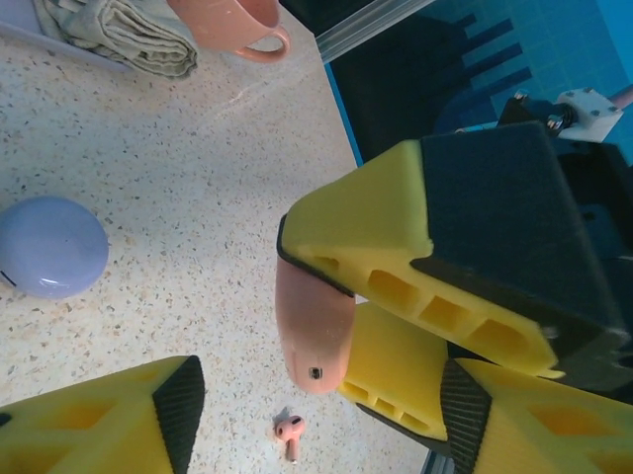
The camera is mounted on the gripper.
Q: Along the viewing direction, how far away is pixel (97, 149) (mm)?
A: About 232 mm
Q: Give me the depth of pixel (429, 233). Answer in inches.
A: About 2.9 in
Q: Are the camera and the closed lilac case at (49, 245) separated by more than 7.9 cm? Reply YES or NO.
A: YES
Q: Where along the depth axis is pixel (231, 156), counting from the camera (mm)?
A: About 353 mm
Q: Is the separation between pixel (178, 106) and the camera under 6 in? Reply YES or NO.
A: NO
